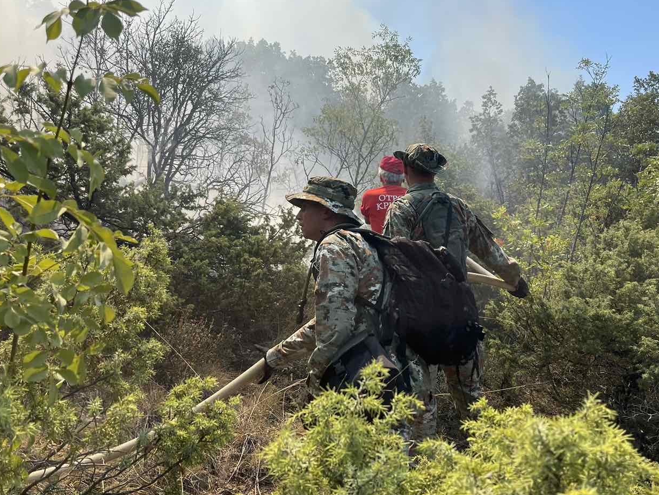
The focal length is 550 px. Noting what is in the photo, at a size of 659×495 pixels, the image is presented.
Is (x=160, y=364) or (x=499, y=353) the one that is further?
(x=160, y=364)

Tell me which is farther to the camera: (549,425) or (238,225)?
(238,225)

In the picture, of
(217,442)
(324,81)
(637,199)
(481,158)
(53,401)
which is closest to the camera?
(53,401)

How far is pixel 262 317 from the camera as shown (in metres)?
6.37

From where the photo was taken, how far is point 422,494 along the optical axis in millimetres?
1276

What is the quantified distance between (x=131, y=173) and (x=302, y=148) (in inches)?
481

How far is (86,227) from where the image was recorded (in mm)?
1237

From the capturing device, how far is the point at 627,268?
14.4ft

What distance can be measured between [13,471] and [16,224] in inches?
29.3

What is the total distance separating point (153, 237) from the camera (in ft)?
9.80

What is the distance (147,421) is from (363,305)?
2.14 metres

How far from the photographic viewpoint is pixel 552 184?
14.7 metres

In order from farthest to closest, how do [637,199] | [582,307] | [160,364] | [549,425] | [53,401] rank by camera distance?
[637,199]
[160,364]
[582,307]
[53,401]
[549,425]

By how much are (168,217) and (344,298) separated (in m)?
4.50

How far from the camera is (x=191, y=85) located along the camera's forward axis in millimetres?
12043

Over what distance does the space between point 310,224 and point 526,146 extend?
8.79 metres

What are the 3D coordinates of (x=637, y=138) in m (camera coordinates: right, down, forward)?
(9.23, -3.26, 16.19)

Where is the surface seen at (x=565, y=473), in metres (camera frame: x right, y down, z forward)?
(0.41, 0.39, 0.96)

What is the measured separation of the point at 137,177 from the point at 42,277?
15731 millimetres

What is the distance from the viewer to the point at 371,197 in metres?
4.70

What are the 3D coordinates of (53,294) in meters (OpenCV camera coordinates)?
(-0.79, 0.13, 1.62)

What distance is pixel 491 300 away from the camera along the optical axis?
15.8 ft
